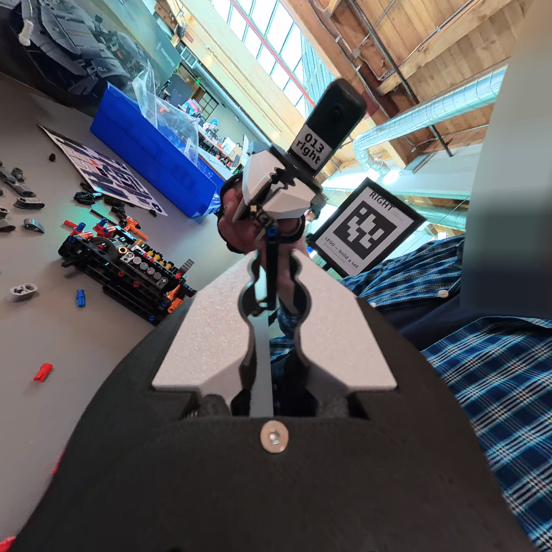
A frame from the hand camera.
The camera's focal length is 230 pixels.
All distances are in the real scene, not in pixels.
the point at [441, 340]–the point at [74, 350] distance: 34.9 centimeters.
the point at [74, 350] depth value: 16.5 centimeters.
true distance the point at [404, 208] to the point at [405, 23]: 368.9 centimeters.
